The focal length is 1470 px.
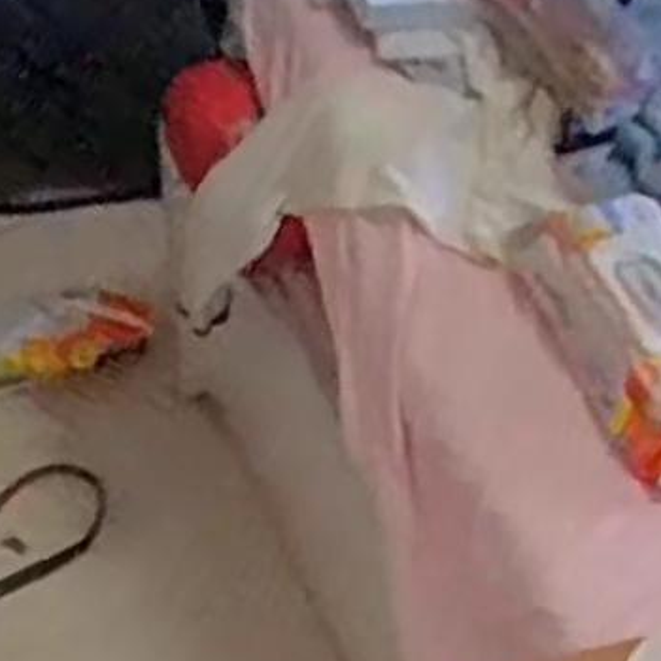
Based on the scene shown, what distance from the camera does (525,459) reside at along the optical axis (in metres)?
1.066

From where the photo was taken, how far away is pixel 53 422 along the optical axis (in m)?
1.774

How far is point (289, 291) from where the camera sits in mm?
1372

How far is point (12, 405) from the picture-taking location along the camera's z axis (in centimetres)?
178.3

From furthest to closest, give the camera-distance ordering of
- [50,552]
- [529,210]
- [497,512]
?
[50,552] > [529,210] > [497,512]

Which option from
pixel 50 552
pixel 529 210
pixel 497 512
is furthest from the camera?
pixel 50 552

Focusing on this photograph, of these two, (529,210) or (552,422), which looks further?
(529,210)

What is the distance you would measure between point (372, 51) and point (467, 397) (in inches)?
13.10

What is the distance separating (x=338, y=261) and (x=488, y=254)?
11.9 centimetres

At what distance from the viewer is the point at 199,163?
1467mm

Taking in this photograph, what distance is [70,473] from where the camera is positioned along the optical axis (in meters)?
1.753

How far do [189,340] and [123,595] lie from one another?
1.102ft

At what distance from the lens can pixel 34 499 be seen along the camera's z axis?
1.728 m

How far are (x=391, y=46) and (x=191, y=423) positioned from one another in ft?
2.185

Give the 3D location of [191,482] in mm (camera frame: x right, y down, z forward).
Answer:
(-168, 184, 1778)

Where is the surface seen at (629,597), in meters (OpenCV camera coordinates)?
(0.213, 0.189, 1.028)

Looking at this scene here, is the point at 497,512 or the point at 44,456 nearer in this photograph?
the point at 497,512

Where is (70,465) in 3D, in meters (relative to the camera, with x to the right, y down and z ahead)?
(-0.308, 0.161, 1.757)

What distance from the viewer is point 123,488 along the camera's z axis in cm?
176.1

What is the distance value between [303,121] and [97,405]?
0.674 m

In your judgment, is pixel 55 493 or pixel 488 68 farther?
pixel 55 493

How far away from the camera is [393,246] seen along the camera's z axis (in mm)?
1180

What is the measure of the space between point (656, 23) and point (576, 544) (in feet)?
1.554
